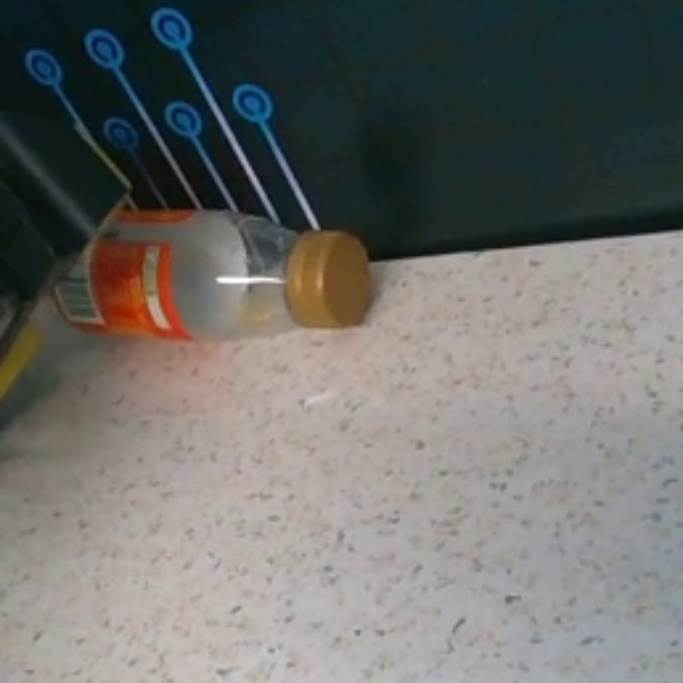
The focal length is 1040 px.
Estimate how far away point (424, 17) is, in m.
0.368
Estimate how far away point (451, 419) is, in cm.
38.6
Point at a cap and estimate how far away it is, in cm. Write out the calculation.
Position in the image: (332, 287)
Endpoints: (329, 231), (329, 326)
Span in pixels = 326 - 231 = 95 px
True span: about 3.8 cm
Distance from the camera = focal length * true span / span in pixels = 1040 * 3.8 / 95 = 41.6 cm
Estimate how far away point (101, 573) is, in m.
0.421
